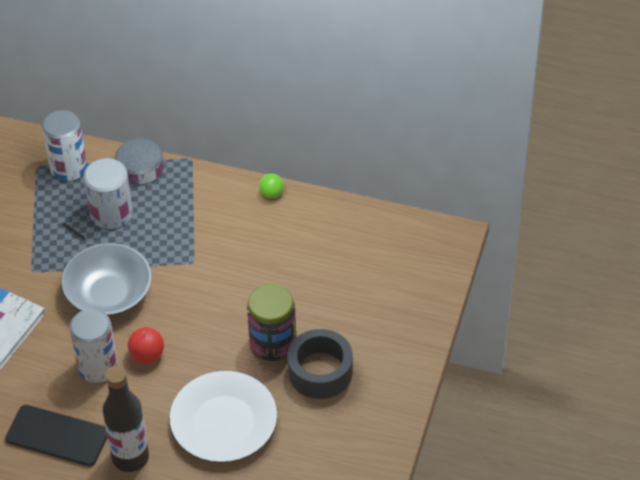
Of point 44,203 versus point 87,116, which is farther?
point 87,116

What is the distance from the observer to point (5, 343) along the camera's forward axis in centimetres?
309.3

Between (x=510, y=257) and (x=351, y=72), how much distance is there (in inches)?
21.89

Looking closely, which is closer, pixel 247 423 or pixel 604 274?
pixel 247 423

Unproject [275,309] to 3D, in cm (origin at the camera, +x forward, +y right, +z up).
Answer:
(300.2, -7.1, -11.1)

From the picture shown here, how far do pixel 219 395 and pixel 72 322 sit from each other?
26.6 cm

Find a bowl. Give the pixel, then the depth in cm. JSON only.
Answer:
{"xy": [106, 278], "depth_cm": 318.8}

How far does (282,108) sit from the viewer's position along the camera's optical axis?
3.630 m

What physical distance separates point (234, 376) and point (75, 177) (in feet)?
1.720

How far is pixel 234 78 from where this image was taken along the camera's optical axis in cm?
360.3

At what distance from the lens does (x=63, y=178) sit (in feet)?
10.886

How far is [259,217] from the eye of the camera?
3.271 m

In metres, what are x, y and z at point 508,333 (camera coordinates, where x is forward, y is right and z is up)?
(4.173, 0.420, -0.208)

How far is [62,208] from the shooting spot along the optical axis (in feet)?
10.793

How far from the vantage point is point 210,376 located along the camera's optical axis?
3.042 m

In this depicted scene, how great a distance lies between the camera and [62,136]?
127.31 inches

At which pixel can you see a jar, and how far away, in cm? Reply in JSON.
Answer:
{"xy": [271, 322], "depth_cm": 299.6}

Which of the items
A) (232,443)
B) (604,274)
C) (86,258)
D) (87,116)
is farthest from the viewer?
(604,274)

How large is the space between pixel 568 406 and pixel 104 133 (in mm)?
1156
